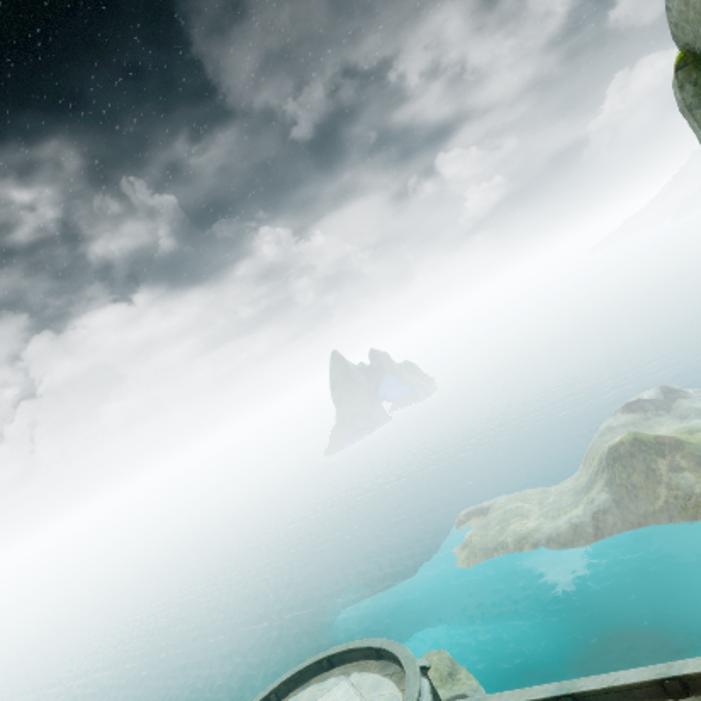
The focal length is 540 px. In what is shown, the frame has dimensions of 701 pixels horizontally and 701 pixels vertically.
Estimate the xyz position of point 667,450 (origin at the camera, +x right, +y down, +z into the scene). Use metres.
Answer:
(29.65, 9.73, 52.15)

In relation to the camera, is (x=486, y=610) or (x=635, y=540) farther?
(x=486, y=610)

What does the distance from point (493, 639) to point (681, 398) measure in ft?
128

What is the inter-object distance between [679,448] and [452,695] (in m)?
32.0

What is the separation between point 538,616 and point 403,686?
27962 mm

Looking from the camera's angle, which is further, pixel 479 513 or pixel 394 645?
pixel 479 513

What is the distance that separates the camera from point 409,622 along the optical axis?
5970cm

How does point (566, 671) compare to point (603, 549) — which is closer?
point (566, 671)

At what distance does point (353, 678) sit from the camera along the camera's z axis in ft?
96.8

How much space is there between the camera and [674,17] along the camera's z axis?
12.5m

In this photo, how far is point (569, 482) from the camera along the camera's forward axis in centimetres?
6689

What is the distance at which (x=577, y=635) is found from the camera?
151 feet

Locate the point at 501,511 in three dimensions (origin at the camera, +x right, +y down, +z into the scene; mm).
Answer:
(18260, 20041, 66123)

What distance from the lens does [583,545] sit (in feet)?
171

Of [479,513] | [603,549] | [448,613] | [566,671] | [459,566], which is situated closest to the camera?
[566,671]

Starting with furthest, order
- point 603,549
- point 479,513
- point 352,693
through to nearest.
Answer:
point 479,513 > point 603,549 > point 352,693

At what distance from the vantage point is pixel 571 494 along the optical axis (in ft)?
206

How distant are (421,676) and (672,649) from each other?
26.2 meters

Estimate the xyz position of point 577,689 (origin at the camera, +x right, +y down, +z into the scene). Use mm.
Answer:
(8406, 12713, 19804)

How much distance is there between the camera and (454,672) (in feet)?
124

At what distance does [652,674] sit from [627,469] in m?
37.7

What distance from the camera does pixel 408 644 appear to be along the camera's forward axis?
51.4 m

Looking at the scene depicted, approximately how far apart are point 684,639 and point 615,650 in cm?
562
